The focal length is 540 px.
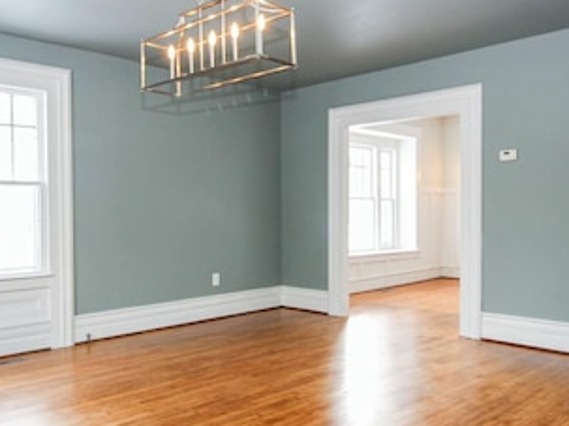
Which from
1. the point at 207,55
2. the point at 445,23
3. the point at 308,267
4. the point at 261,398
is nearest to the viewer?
the point at 261,398

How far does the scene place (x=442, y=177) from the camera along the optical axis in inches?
387

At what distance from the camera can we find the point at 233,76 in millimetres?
6002

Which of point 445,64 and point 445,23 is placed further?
point 445,64

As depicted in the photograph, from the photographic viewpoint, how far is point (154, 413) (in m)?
3.17

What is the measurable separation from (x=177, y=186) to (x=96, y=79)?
1.32 metres

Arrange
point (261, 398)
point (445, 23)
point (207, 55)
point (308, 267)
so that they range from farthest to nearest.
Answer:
point (308, 267)
point (207, 55)
point (445, 23)
point (261, 398)

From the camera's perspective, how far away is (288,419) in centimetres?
307

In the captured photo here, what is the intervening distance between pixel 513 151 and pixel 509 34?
98 cm

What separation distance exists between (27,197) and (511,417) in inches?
162

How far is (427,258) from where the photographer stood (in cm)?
937

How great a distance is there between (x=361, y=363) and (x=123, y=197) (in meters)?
2.75

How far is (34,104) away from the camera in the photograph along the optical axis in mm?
4720

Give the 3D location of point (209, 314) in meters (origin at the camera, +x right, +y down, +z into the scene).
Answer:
(-0.84, 1.13, 5.96)

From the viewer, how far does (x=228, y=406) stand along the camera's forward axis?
3301 mm

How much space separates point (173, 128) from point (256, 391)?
3.10 meters

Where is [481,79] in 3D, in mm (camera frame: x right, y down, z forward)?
(1802, -1215, 5021)

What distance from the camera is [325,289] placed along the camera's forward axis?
6329mm

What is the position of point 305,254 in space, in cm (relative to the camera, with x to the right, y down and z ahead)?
(24, 51, 656)

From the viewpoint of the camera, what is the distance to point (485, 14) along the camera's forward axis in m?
4.14

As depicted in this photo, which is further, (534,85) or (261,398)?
(534,85)

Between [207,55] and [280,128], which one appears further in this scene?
[280,128]

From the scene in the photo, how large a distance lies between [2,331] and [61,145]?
1.66m
